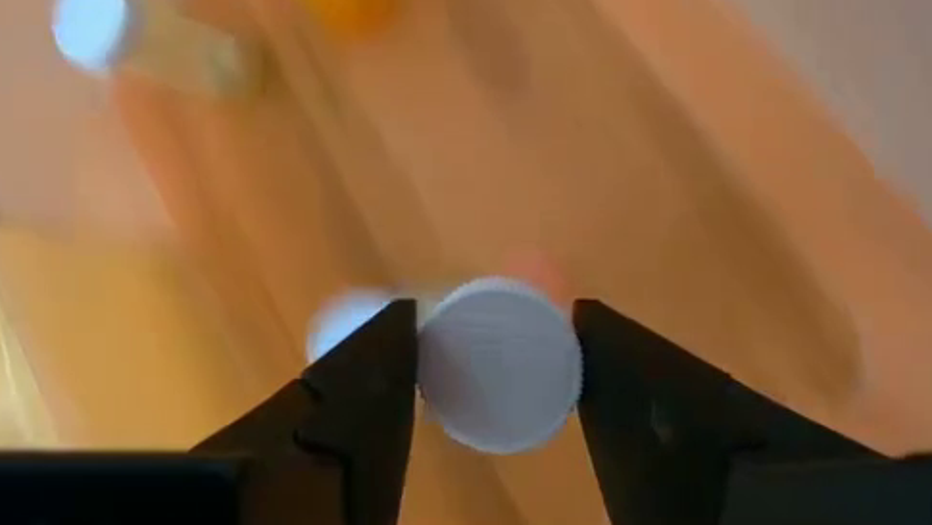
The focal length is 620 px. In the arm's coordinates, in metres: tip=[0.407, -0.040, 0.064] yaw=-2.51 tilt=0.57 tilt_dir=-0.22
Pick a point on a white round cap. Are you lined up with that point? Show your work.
White round cap: at (496, 335)
Where the gripper would land: (506, 330)
Error right in the picture ≈ 0.005 m
Error up in the picture ≈ 0.001 m
Picture right, in the arm's axes = (cos(yaw), sin(yaw)) = (cos(-2.51), sin(-2.51)) = (-0.807, -0.590)
Picture up, in the arm's axes = (-sin(yaw), cos(yaw)) = (0.590, -0.807)
Move = error right × picture right + error up × picture up = 0.005 × (-0.807, -0.590) + 0.001 × (0.590, -0.807) = (-0.003, -0.004) m
New position = tip + move = (0.407, -0.040) + (-0.003, -0.004) = (0.404, -0.044) m
Length of the move = √((-0.003)² + (-0.004)²) = 0.005 m
Lined up (within 0.02 m)? 0.005 < 0.02, so yes
